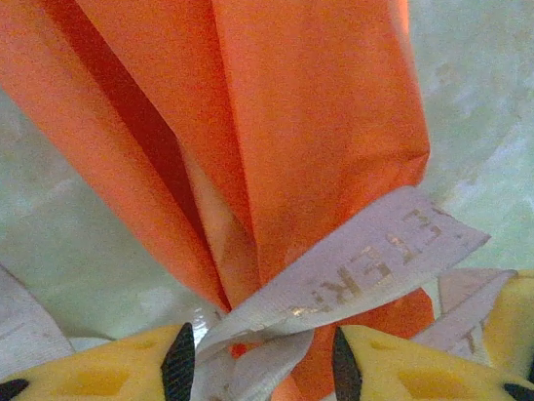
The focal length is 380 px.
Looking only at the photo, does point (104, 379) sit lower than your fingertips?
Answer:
Yes.
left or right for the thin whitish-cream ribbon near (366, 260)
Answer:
Right.
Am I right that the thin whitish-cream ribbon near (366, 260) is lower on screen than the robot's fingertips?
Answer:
No.
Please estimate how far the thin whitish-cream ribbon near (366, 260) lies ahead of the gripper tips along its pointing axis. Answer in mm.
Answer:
The thin whitish-cream ribbon near (366, 260): 11 mm.
